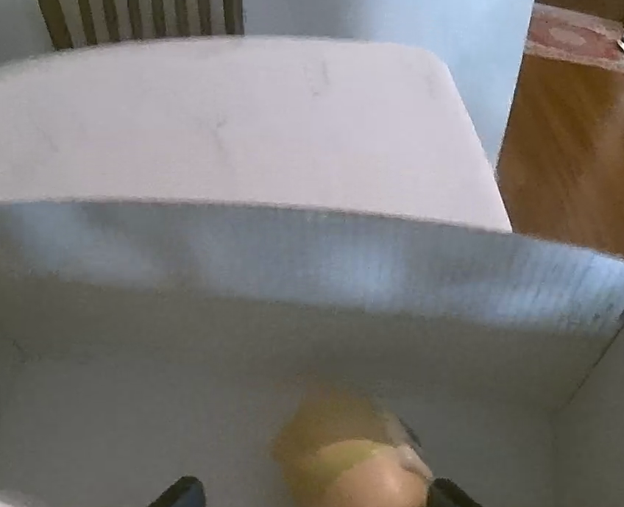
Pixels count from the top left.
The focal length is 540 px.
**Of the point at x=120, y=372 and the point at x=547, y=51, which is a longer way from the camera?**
the point at x=547, y=51

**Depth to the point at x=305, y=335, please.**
about 8.9 inches

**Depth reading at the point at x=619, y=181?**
about 60.6 inches

